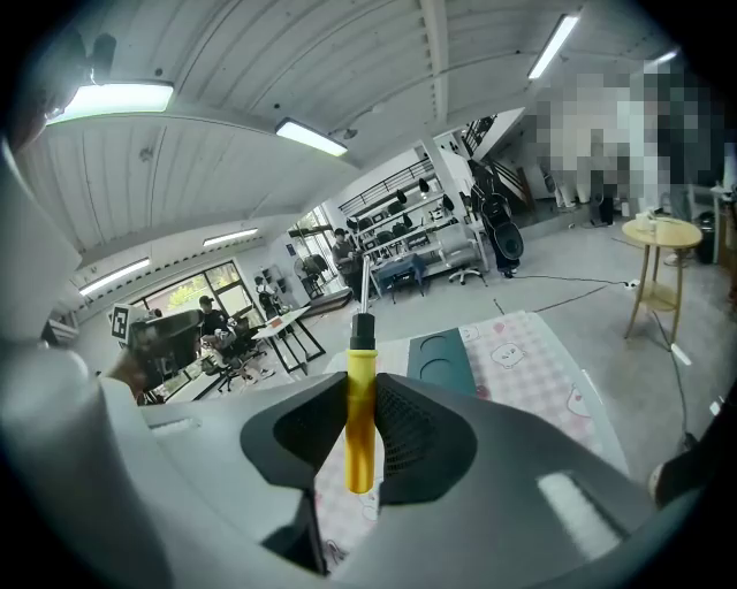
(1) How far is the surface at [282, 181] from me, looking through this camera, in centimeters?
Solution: ~249.5 centimeters.
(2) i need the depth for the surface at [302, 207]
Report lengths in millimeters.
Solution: ~3948 millimeters.
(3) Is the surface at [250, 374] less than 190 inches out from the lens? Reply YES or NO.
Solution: YES.
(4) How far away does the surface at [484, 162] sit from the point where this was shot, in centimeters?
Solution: ~452.8 centimeters.
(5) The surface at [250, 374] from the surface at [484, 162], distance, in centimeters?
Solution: ~911.5 centimeters.
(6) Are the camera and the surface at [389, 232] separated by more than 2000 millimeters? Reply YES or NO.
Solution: YES.
